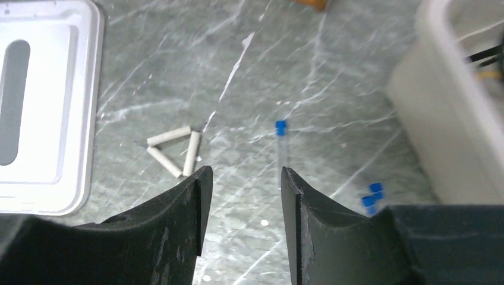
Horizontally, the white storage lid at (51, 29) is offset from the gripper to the left.
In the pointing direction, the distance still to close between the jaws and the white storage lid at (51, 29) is 26.0cm.
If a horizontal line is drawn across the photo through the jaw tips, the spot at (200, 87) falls above it.
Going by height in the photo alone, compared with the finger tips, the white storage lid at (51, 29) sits higher.
